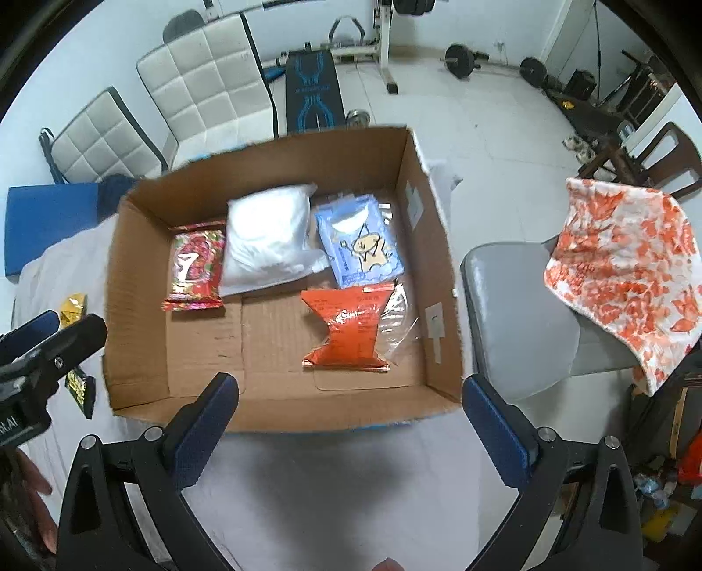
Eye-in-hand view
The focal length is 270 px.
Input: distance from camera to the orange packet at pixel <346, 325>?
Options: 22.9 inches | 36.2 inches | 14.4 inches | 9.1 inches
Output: 9.1 inches
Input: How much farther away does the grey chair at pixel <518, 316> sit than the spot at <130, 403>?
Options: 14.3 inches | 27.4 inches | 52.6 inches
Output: 14.3 inches
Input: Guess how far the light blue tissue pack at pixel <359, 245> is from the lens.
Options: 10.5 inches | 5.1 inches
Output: 10.5 inches
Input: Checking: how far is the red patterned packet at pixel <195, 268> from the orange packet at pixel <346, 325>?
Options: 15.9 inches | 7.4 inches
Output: 7.4 inches
